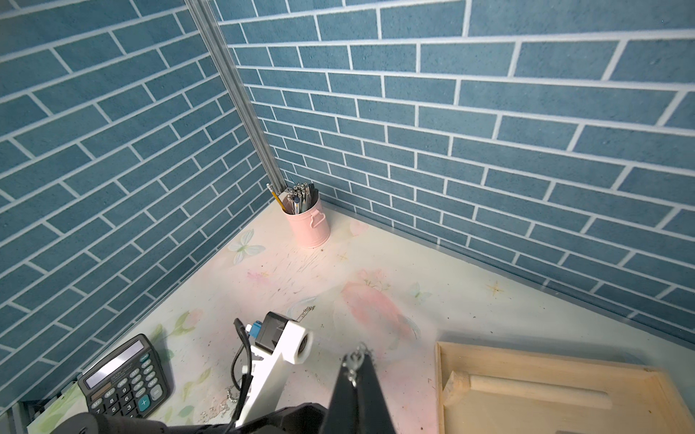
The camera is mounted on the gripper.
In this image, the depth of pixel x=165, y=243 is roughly 0.628 meters.
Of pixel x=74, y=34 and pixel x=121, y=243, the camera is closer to pixel x=74, y=34.
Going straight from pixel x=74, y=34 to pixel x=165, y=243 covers 0.406 meters.
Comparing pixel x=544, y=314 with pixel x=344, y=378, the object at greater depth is pixel x=544, y=314.
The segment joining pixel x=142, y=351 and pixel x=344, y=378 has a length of 0.620 meters.
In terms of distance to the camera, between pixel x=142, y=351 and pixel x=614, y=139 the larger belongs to pixel x=142, y=351.
